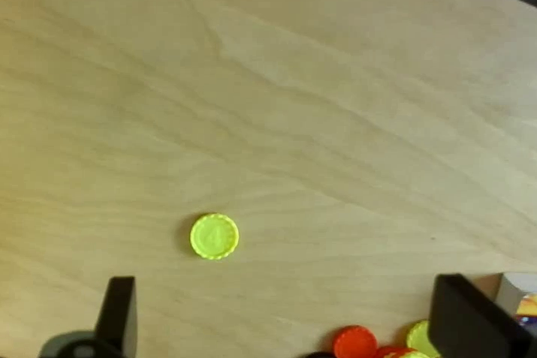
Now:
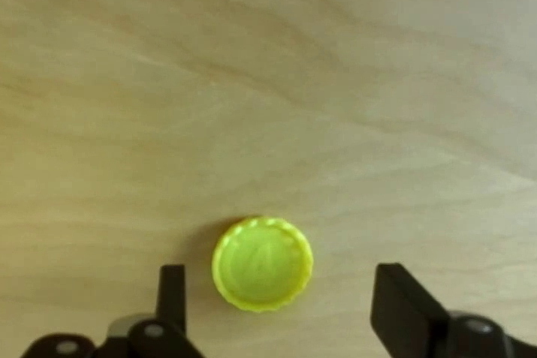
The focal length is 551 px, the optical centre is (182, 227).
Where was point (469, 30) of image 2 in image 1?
[306, 132]
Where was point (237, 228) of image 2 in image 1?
[204, 218]
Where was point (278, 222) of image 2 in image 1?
[223, 216]
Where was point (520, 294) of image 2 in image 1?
[338, 255]
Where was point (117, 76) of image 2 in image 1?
[145, 146]
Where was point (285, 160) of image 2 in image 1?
[223, 187]
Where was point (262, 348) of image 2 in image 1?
[211, 278]
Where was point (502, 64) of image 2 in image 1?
[322, 147]
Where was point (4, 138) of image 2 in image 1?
[91, 172]
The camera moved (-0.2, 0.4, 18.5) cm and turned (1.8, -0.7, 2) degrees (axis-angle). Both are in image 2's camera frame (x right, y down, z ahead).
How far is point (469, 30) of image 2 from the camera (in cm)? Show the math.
Same point in image 1: (306, 132)
Lens distortion: small
With the camera's turn undone = (306, 132) rotated by (-1.8, 0.7, -2) degrees = (309, 145)
Disparity in x = 309 - 469 = -160 px
Pixels from centre = 309 - 182 = 127 px
Depth = (focal length * move right - pixels from centre * move ahead) / disparity = (551 * (-0.2) - 127 * 18.5) / (-160) = (-110.2 - 2349.5) / (-160) = -2459.7 / (-160) = 15.4 cm
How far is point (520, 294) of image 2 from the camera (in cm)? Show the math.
Same point in image 1: (338, 255)
Lens distortion: small
With the camera's turn undone = (338, 255) rotated by (-1.8, 0.7, -2) degrees = (347, 267)
Disparity in x = 347 - 520 = -173 px
Pixels from centre = 347 - 182 = 165 px
Depth = (focal length * move right - pixels from centre * move ahead) / disparity = (551 * (-0.2) - 165 * 18.5) / (-173) = (-110.2 - 3052.5) / (-173) = -3162.7 / (-173) = 18.3 cm
